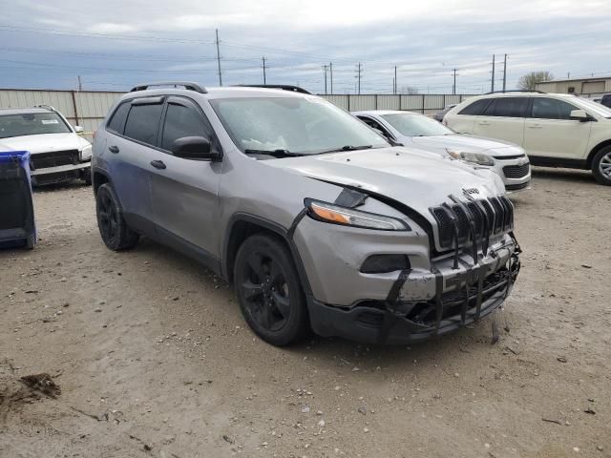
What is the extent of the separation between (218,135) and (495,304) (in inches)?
92.3

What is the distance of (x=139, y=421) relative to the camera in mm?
2812

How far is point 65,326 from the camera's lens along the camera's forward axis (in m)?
4.03

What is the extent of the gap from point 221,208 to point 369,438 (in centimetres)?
193

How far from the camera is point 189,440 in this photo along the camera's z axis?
2.65 m

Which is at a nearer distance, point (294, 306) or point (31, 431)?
point (31, 431)

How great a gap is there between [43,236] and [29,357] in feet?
12.2

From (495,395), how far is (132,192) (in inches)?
151

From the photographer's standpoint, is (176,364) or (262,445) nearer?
(262,445)

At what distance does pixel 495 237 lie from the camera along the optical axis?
3438 millimetres

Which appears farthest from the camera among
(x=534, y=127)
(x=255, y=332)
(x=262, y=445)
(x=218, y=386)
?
(x=534, y=127)

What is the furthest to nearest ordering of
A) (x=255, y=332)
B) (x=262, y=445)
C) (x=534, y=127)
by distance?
(x=534, y=127) > (x=255, y=332) > (x=262, y=445)

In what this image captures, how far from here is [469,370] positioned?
10.7 ft

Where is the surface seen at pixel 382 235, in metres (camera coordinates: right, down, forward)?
(0.44, 0.04, 2.88)

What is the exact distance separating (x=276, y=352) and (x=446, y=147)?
5.52 meters

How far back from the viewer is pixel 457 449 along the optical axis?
254 centimetres

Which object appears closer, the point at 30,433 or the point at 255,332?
the point at 30,433

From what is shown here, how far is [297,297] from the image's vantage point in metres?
3.19

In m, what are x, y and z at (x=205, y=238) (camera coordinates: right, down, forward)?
(-0.79, 0.07, 4.04)

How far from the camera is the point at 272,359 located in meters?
3.42

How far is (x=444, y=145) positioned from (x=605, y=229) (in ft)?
8.51

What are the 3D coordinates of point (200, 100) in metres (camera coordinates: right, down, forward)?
(-0.87, -1.07, 4.23)

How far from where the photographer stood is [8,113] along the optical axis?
10.9 metres
